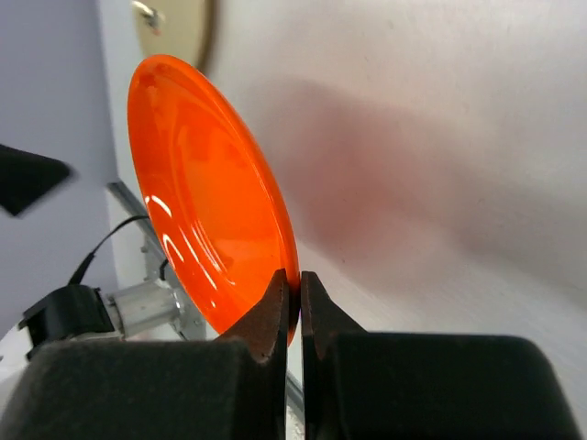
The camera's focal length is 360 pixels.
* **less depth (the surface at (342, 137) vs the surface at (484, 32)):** the surface at (484, 32)
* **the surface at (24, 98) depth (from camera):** 53.6cm
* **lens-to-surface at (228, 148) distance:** 16.8cm
